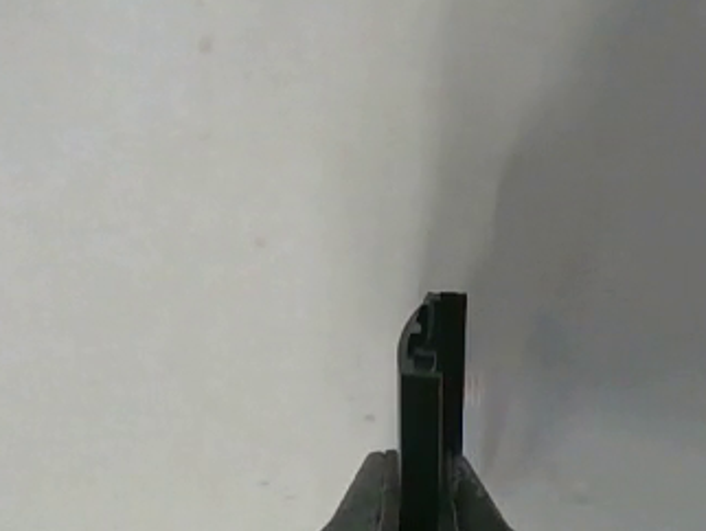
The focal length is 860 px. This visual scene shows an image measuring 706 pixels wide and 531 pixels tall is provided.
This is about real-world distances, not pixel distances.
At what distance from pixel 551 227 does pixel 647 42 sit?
0.033 metres

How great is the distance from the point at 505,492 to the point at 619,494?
2.3cm

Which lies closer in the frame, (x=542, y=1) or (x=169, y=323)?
(x=542, y=1)

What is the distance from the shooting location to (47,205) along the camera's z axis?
0.222m

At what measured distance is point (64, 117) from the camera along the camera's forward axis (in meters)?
0.212

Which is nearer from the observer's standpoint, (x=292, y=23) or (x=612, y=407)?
(x=612, y=407)

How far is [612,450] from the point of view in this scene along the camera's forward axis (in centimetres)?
14.6

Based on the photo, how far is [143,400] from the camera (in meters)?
0.215

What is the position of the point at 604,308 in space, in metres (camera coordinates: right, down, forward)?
(0.043, 0.007, 0.143)

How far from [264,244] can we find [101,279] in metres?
0.054

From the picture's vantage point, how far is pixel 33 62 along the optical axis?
0.706 ft

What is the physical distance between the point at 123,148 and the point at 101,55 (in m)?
0.020

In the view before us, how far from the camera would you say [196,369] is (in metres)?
0.202

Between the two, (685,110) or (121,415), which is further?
(121,415)

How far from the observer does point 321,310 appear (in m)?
0.178

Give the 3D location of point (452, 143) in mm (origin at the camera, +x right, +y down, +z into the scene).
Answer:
(18, -21, 154)

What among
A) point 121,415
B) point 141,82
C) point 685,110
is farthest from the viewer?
point 121,415

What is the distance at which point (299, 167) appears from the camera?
0.573 ft

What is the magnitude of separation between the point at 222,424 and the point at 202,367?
1.4cm

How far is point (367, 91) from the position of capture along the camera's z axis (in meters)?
0.163

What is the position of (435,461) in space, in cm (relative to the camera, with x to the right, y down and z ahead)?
(1.2, 2.9, 12.5)

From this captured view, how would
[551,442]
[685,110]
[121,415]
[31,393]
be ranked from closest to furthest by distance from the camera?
1. [685,110]
2. [551,442]
3. [121,415]
4. [31,393]

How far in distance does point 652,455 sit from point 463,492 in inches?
1.72
